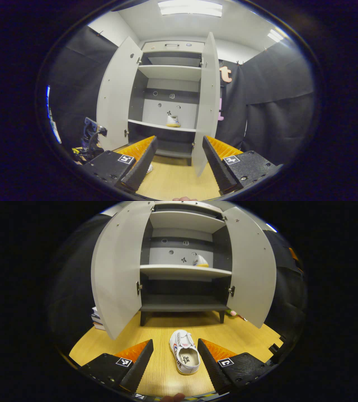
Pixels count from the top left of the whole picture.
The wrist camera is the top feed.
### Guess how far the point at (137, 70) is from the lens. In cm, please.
57.3 centimetres

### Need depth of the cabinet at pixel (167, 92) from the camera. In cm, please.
79.4 centimetres

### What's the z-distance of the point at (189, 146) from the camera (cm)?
61.1 centimetres

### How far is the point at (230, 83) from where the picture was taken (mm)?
1013 millimetres

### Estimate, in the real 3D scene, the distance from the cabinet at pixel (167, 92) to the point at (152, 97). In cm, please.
15.0 centimetres

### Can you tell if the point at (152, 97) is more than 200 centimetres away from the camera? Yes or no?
no

